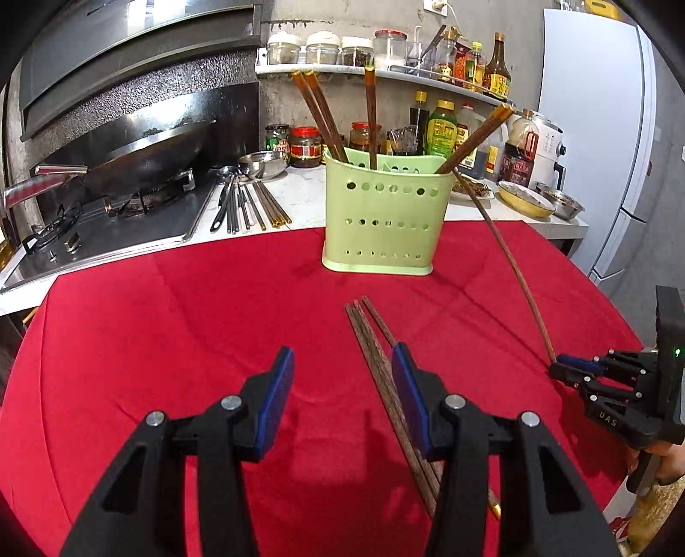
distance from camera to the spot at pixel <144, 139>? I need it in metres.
around 0.482m
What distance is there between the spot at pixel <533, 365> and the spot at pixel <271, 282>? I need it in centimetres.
around 30.7cm
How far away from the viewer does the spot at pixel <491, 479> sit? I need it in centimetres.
around 13.7cm
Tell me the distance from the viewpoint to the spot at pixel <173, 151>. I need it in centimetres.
around 36.7cm
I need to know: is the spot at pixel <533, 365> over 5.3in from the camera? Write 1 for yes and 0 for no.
1
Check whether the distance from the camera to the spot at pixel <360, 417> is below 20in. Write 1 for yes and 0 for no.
1
